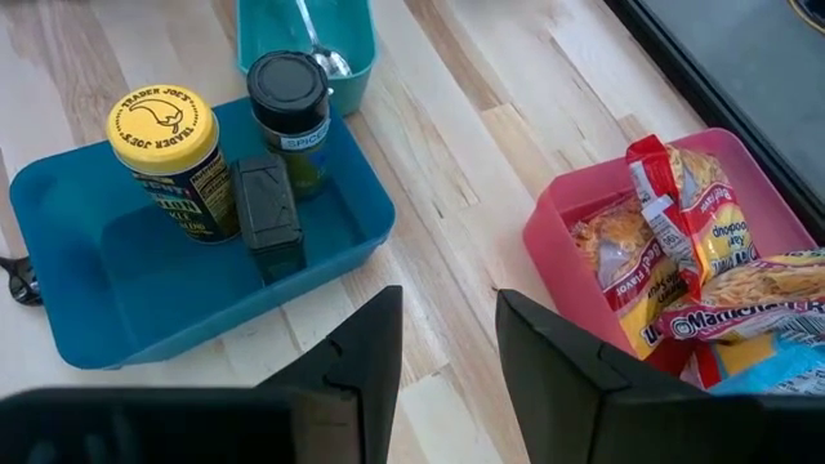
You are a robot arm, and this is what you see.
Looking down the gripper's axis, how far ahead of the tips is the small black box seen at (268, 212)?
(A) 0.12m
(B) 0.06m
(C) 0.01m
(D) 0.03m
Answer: (A) 0.12m
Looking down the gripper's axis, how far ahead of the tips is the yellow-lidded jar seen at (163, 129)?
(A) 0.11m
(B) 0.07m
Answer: (A) 0.11m
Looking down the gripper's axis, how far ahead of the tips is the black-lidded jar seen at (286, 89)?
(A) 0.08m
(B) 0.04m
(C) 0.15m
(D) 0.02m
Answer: (C) 0.15m
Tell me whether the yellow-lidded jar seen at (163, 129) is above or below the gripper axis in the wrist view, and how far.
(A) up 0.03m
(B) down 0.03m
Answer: (A) up 0.03m
